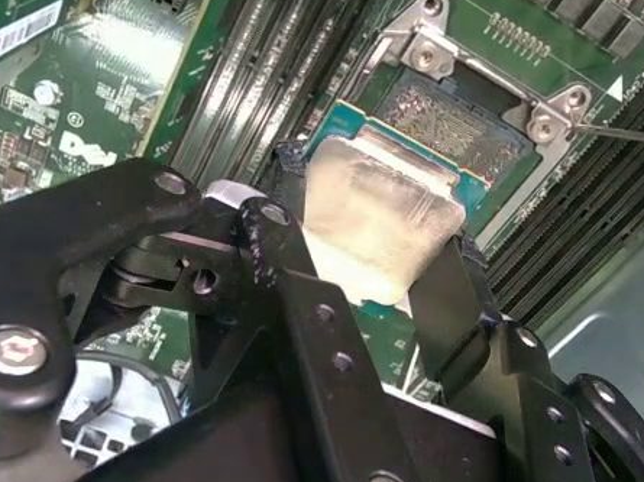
Measured from the camera, the surface at [68, 42] is 17.8 cm away.
A straight line from the surface at [159, 278] to the surface at [146, 94] would be 10.3 cm long.
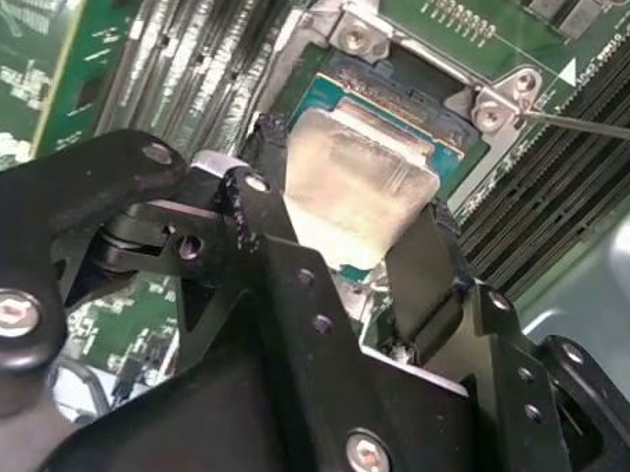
Measured from the camera, the surface at [258, 374] is 7.4 cm away.
A straight line from the surface at [258, 374] to the surface at [417, 170] would be 8.4 cm long.
